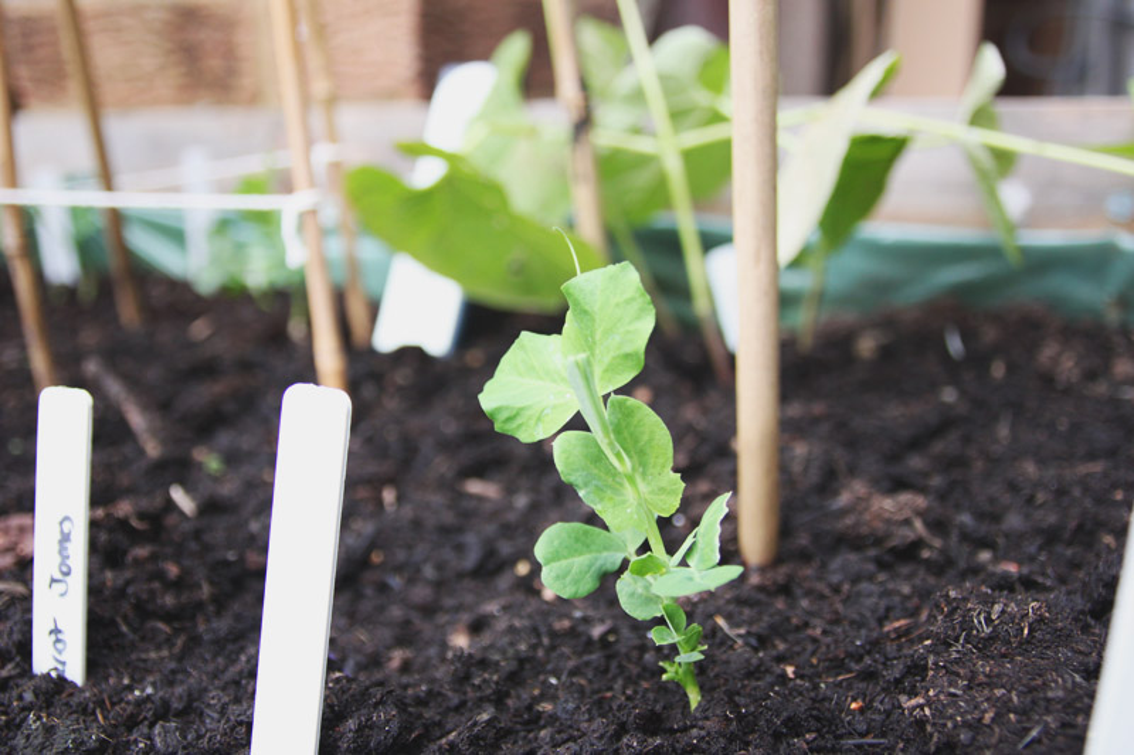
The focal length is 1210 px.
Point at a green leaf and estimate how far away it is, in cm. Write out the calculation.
Position in the image: (469, 233)
Edge pixels: (347, 176), (569, 278)
Size in the image = sqrt((569 - 347)**2 + (278 - 176)**2) = 244 px
Real size ~ 10.9 cm
Depth = focal length * real size / size in the image = 1210 * 10.9 / 244 = 54.1 cm
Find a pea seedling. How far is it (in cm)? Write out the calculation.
Position in the image: (611, 462)
Edge pixels: (564, 284), (692, 704)
Size in the image = sqrt((692 - 564)**2 + (704 - 284)**2) = 439 px
Real size ~ 11.0 cm
Depth = focal length * real size / size in the image = 1210 * 11.0 / 439 = 30.3 cm
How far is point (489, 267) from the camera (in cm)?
56.2
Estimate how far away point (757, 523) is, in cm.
38.2
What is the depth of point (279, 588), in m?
0.30
